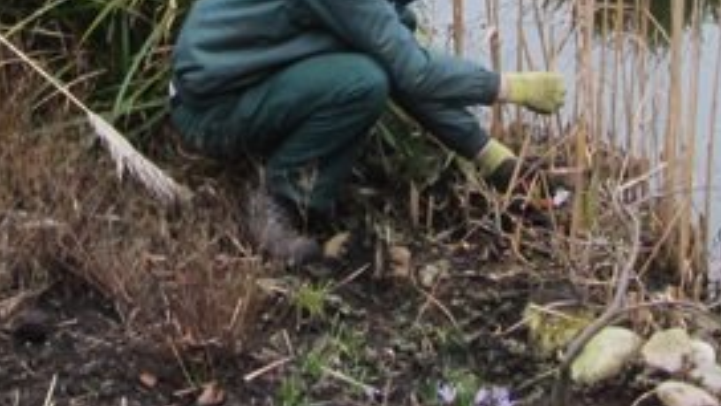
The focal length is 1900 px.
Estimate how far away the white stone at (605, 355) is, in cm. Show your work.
Opposite edges: (578, 384), (632, 330)
Physical size ≈ 16.1 cm
Size in the image = √((632 − 578)² + (384 − 330)²) = 76 px
Depth = focal length × physical size / size in the image = 1900 × 16.1 / 76 = 402.5 cm
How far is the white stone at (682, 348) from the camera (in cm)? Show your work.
Opposite edges: (642, 362), (711, 344)
Physical size ≈ 15.3 cm
Size in the image = √((711 − 642)² + (362 − 344)²) = 71 px
Depth = focal length × physical size / size in the image = 1900 × 15.3 / 71 = 409.4 cm
